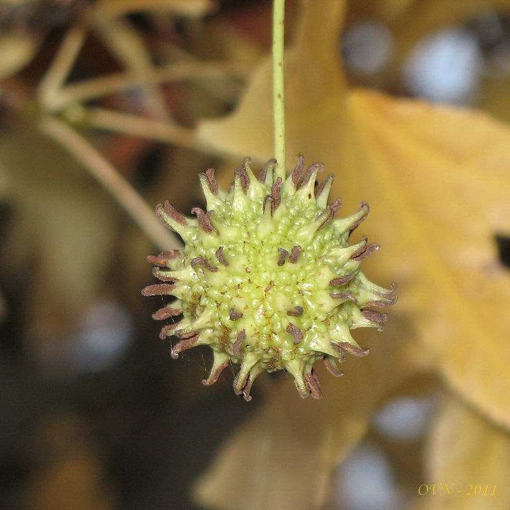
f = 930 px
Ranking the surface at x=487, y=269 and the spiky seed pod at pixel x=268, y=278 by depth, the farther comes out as the surface at x=487, y=269.
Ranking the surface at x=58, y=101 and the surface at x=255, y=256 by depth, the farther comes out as the surface at x=58, y=101.
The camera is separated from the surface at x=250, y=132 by 5 in.
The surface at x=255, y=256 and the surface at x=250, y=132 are 1 in apart.
